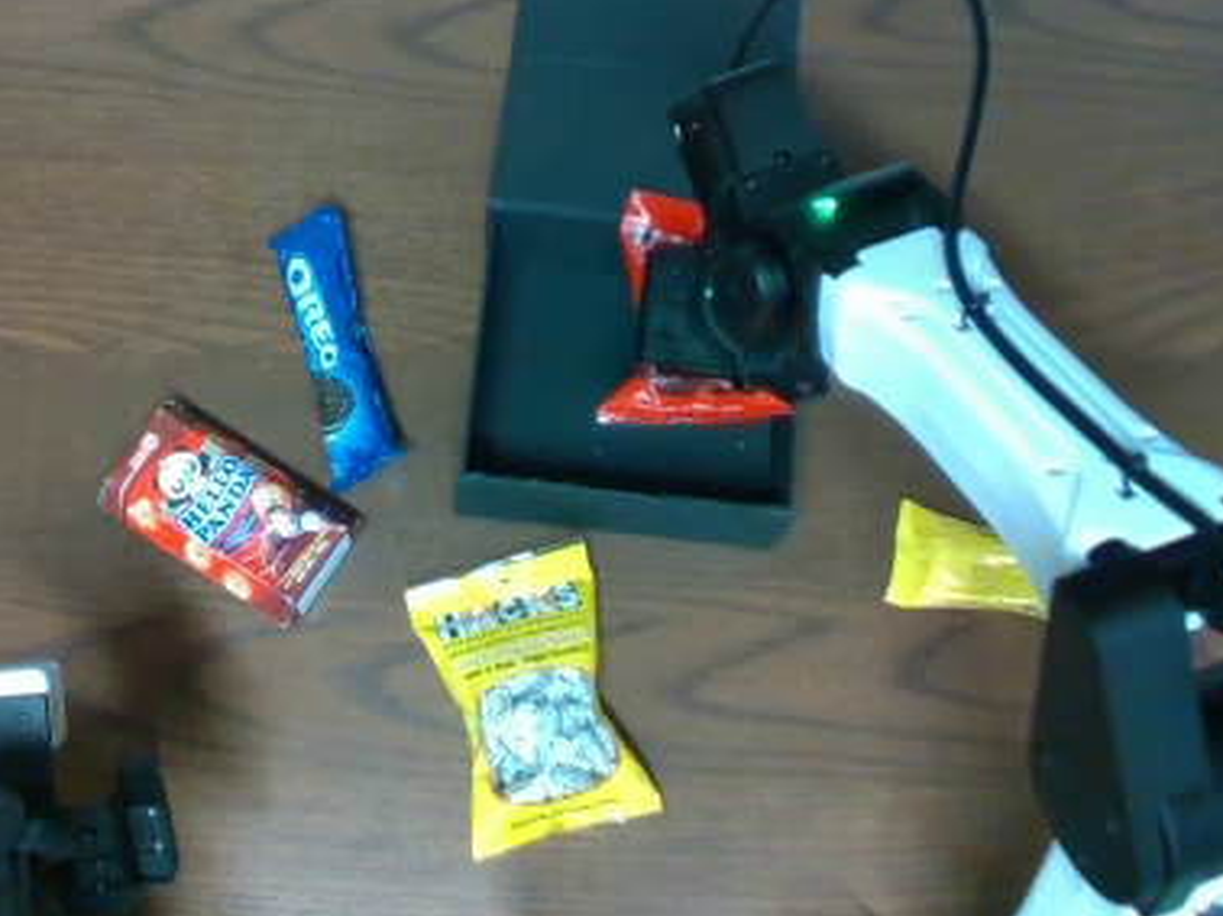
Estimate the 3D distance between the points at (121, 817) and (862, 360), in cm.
39.2
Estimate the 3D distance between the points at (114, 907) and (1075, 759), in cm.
44.6
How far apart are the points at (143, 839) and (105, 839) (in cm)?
3.0
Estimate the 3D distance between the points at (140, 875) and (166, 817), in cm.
4.0
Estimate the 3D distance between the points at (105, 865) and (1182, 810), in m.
0.464
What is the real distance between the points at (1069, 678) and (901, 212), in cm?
21.5
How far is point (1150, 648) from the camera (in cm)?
44.1
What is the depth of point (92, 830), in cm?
68.4
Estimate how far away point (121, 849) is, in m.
0.690
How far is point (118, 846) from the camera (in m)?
0.689
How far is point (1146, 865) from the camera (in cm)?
46.1
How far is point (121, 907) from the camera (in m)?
0.707
